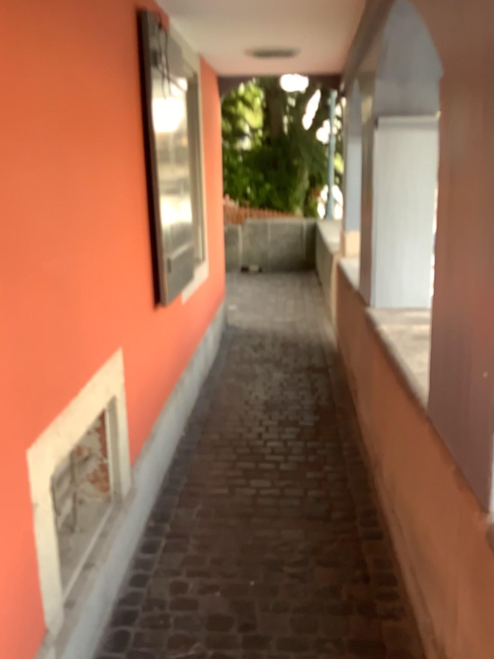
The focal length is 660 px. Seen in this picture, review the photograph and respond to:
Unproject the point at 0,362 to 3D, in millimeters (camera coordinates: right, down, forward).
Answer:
(-528, 70, 1416)

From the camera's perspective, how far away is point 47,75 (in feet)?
5.66

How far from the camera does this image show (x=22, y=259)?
1540mm

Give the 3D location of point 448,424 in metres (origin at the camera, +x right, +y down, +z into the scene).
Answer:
(0.52, 0.24, 1.68)

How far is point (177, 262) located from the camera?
3428 mm

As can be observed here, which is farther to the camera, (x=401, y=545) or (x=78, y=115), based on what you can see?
(x=401, y=545)

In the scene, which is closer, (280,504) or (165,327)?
(280,504)

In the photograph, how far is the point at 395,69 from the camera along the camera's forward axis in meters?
3.15

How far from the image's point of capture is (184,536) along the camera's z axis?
262 cm

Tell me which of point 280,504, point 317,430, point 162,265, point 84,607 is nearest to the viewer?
point 84,607

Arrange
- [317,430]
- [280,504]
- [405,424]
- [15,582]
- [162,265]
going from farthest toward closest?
[317,430], [162,265], [280,504], [405,424], [15,582]

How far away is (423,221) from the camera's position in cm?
316

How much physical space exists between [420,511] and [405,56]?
2.02 m

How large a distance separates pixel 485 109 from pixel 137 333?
5.78 feet

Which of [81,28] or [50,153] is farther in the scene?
[81,28]

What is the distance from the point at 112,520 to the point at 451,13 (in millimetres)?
1922

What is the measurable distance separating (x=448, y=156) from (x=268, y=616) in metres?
1.52

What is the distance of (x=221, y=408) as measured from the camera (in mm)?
3966

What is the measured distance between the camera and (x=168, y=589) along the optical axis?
2288mm

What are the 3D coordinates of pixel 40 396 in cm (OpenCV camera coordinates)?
(-52, 17, 166)

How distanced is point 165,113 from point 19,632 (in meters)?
2.44

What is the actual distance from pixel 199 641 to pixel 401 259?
2.08 meters

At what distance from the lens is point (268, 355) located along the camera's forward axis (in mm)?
4987
